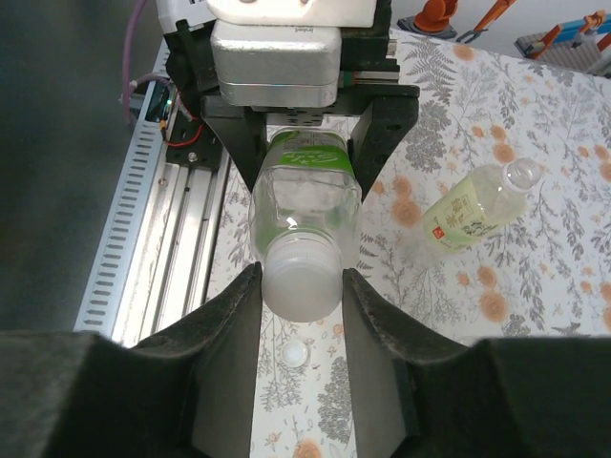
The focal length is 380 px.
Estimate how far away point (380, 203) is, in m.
0.54
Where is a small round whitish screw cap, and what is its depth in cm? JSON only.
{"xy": [296, 352], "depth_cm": 44.0}
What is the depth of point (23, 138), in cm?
47.4
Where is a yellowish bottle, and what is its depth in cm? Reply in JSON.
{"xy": [487, 200], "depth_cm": 35.3}
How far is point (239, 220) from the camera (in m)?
0.49
